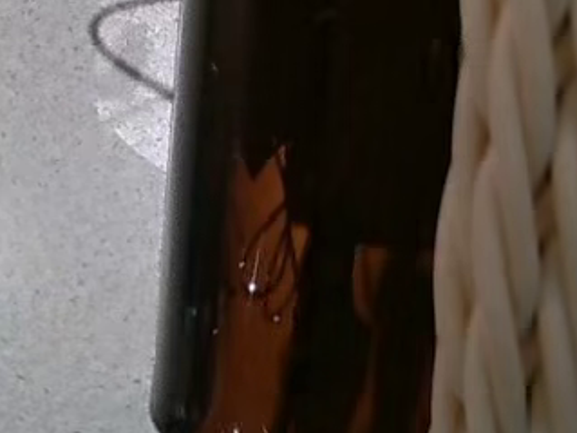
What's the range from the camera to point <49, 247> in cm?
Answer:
49.6 cm
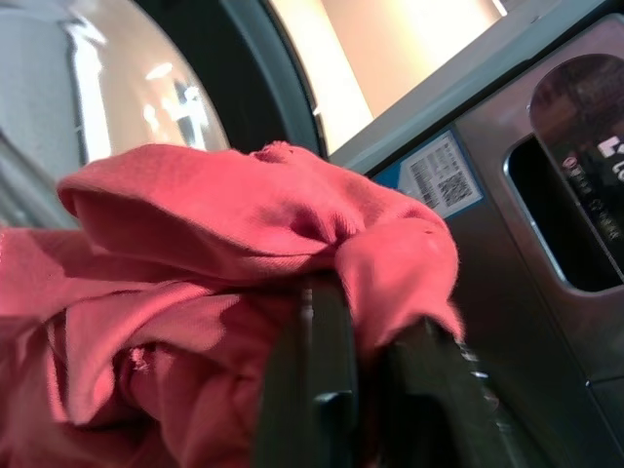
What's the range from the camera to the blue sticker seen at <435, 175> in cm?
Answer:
26.3 cm
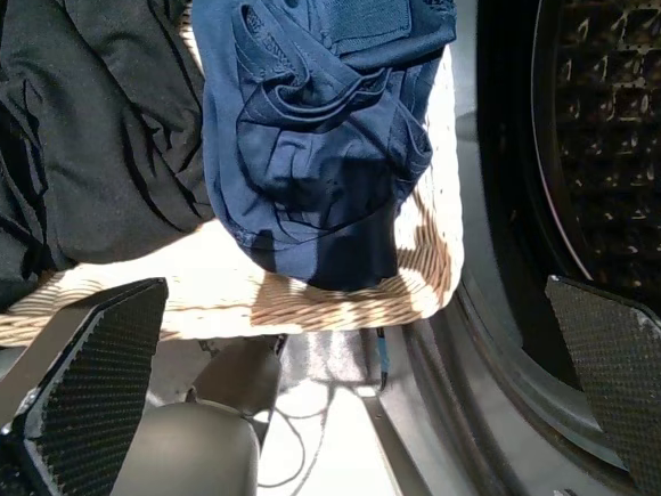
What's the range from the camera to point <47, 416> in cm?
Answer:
6.0 cm
